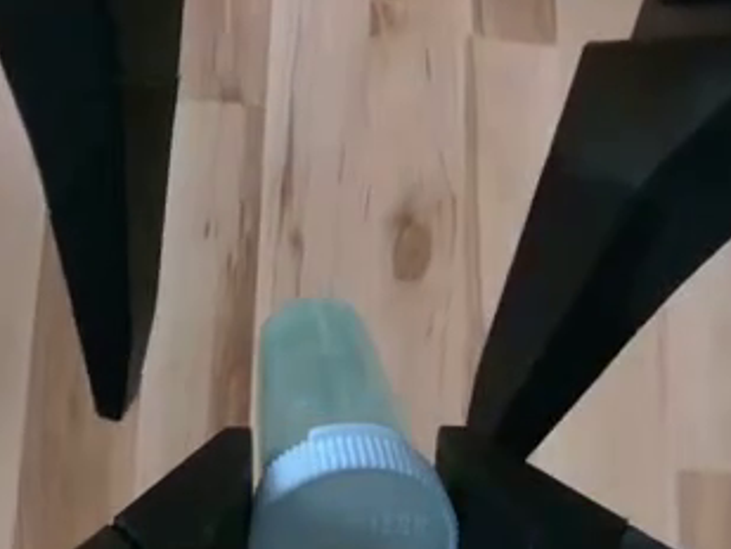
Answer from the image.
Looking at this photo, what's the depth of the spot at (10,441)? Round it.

28 cm

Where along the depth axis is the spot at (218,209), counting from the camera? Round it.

31 cm

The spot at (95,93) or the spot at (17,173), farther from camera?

the spot at (17,173)

